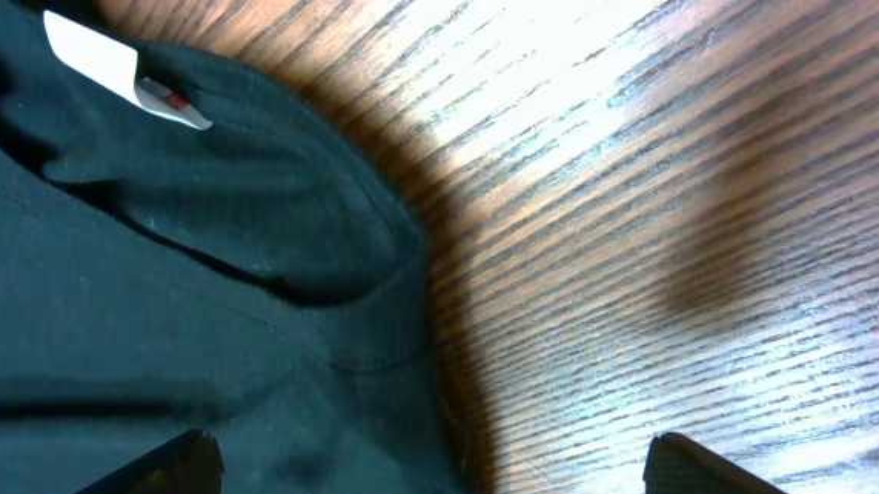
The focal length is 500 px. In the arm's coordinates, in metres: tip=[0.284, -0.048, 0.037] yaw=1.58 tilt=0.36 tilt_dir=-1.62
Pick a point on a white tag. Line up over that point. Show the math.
White tag: at (89, 53)
Going straight down, the gripper lands at: (493, 338)
Gap right in the image ≈ -0.105 m
Gap up in the image ≈ 0.072 m
Image right, in the arm's axes = (cos(yaw), sin(yaw)) = (cos(1.58), sin(1.58)) = (-0.009, 1.000)
Image up, in the arm's axes = (-sin(yaw), cos(yaw)) = (-1.000, -0.009)
Move = gap right × image right + gap up × image up = -0.105 × (-0.009, 1.000) + 0.072 × (-1.000, -0.009) = (-0.071, -0.106) m
Target = tip + move = (0.284, -0.048) + (-0.071, -0.106) = (0.213, -0.154) m
Length of the move = √((-0.071)² + (-0.106)²) = 0.128 m
Lined up already (within 0.02 m)? 0.128 ≥ 0.02, so no
